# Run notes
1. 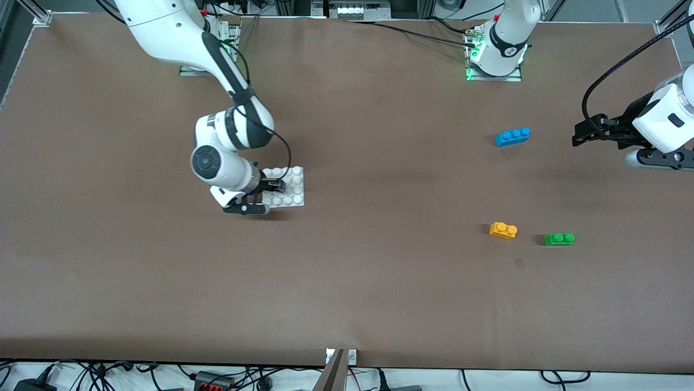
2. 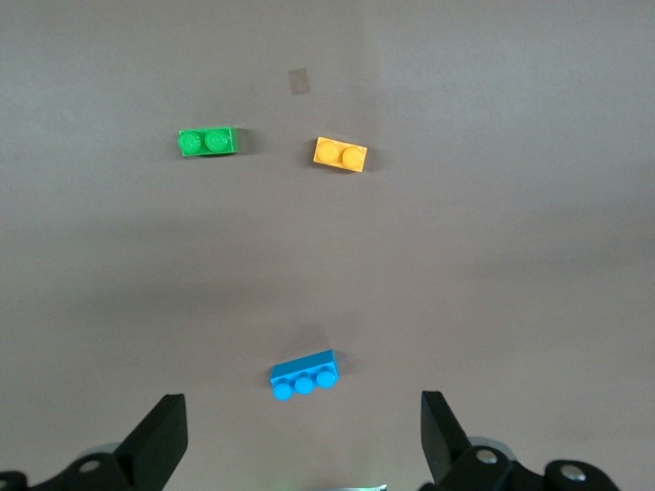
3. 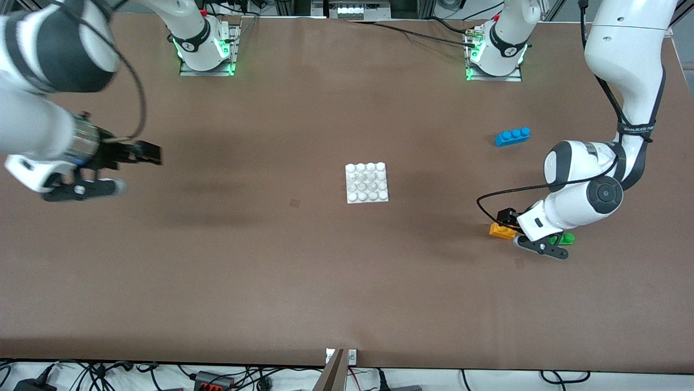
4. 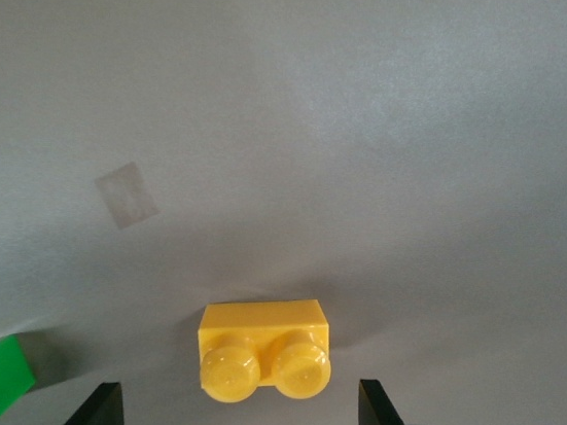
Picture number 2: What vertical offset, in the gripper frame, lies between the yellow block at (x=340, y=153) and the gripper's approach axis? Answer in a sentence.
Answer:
Seen from the wrist camera, the yellow block at (x=340, y=153) sits off the gripper axis vertically, at 15 centimeters up.
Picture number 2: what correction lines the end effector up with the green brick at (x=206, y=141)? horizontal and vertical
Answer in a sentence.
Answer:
Depth aside, aligning with the green brick at (x=206, y=141) needs a move of 14 centimeters to the left and 16 centimeters up.
